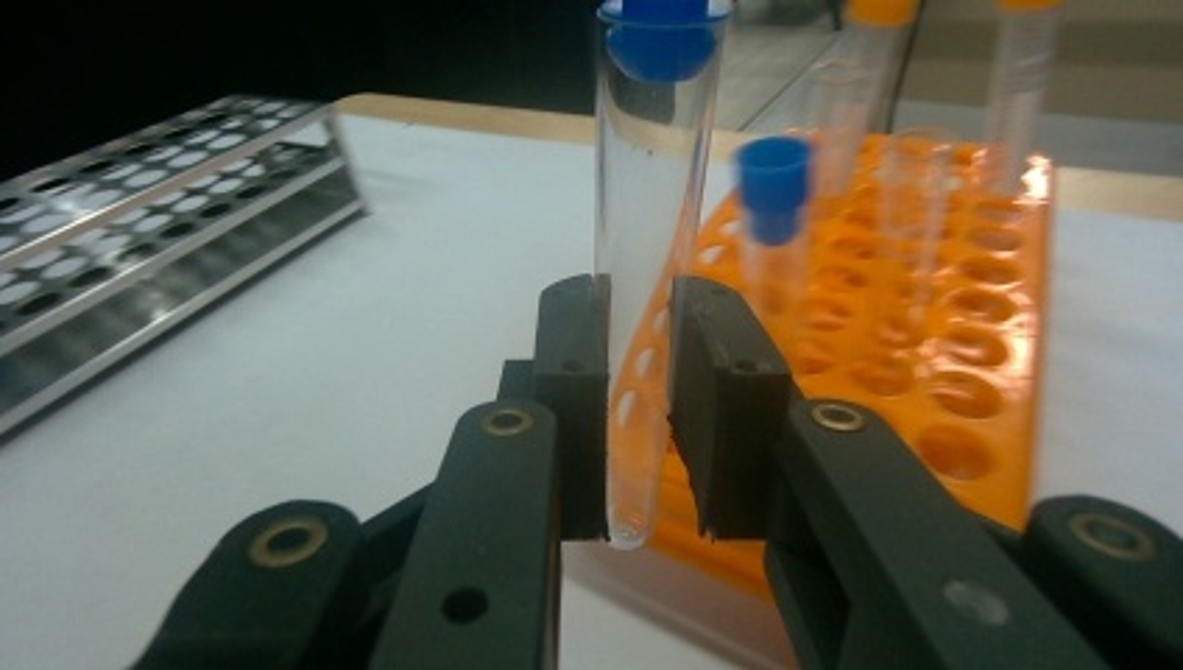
> Suppose two grippers wait at opposite side edges of the image. Which one, right or left, has the shorter reach to the orange rack @ (950, 383)?
right
> If a hand at the photo's centre reaches for the orange rack @ (950, 383), does it go right or left?
right
> Suppose scene points in front of the lens get negative z values. Which object's z is the maximum of the two, the blue cap @ (774, 157) or the tube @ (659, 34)?
the tube
